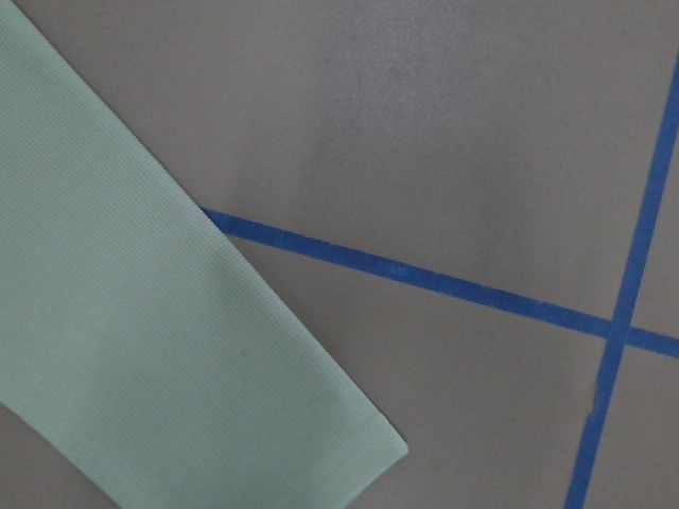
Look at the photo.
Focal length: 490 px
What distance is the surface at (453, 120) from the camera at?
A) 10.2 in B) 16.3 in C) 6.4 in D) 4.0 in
A

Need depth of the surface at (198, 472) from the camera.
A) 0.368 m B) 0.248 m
B

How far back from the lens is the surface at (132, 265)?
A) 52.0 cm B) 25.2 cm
B

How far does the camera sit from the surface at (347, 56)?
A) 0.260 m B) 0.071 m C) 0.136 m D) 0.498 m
A

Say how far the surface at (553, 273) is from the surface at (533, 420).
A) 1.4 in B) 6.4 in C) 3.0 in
C

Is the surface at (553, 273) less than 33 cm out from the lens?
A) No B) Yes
B

